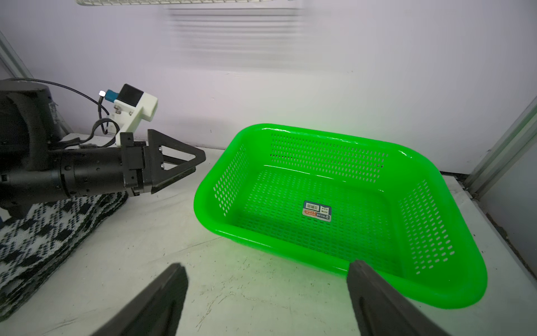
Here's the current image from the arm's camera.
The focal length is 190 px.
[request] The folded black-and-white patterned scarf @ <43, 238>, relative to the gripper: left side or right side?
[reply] left
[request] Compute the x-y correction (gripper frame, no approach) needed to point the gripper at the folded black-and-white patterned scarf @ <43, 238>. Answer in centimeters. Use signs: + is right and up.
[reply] (-36.9, -15.1)
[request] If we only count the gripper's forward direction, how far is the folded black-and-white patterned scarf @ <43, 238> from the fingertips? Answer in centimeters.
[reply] 16.1
